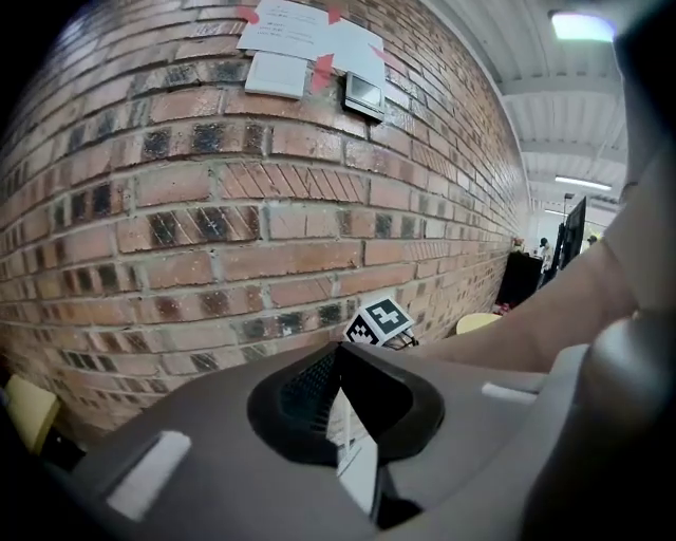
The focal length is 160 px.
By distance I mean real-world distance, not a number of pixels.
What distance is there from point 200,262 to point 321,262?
191mm

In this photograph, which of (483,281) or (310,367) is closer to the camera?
(310,367)

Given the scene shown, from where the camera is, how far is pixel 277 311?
10.38 inches

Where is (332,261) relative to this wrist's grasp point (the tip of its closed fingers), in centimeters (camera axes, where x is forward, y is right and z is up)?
(17.6, -2.0, 6.6)

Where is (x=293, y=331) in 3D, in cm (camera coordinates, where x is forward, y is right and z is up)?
(28.8, -8.8, -12.1)

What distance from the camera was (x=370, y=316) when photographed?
9.02 inches

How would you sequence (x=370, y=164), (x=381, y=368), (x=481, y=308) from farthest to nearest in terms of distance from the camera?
(x=481, y=308)
(x=370, y=164)
(x=381, y=368)

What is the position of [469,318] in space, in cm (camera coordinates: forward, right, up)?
(77.9, 78.6, -30.2)

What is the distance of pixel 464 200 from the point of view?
0.469m

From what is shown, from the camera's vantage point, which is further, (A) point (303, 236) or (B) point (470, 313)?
(B) point (470, 313)

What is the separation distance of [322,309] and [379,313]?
0.387ft

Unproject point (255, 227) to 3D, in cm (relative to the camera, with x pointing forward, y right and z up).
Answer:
(21.1, -12.1, 5.9)

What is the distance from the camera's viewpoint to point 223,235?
0.633 ft

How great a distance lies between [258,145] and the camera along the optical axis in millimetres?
177

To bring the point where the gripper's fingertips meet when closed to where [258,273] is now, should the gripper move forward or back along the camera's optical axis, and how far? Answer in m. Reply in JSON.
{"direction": "forward", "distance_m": 0.122}

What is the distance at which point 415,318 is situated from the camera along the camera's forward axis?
1.614 feet

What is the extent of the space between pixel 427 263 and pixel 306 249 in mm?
361

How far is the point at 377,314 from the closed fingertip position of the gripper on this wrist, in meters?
0.134

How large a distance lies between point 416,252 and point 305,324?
0.326 m

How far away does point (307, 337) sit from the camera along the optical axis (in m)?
0.309

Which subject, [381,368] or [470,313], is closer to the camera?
[381,368]

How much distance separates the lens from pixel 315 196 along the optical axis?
23.9 cm

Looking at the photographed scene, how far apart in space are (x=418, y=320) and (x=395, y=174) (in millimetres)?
463

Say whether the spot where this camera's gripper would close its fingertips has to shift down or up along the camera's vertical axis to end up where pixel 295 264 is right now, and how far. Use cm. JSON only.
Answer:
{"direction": "up", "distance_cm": 6.0}

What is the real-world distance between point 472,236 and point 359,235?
62.1 cm

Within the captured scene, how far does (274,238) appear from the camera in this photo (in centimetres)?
22.9

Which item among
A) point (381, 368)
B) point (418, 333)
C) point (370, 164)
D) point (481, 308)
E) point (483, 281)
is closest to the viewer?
point (381, 368)
